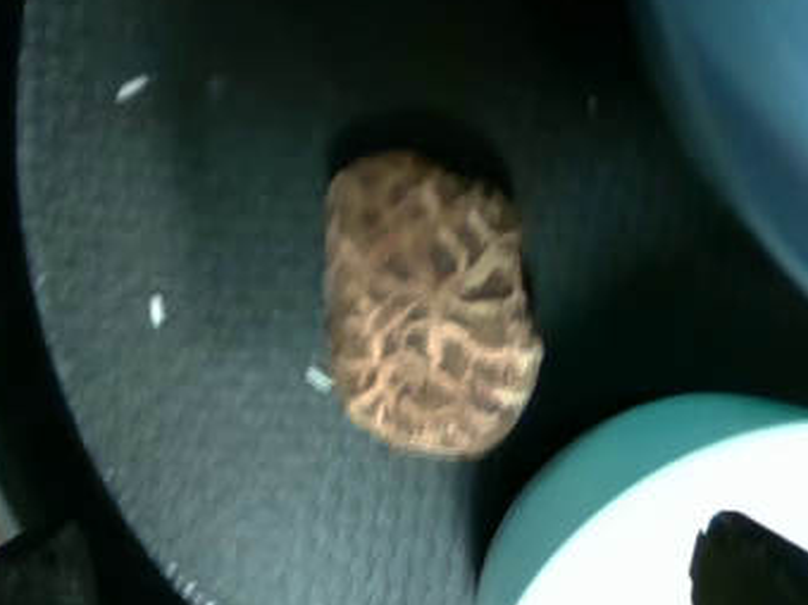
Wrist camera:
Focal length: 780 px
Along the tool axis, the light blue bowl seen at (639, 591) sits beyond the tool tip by 6.3 centimeters.
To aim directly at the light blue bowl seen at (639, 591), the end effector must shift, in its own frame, down.
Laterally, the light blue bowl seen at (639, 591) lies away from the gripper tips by 6.0 centimeters to the right.
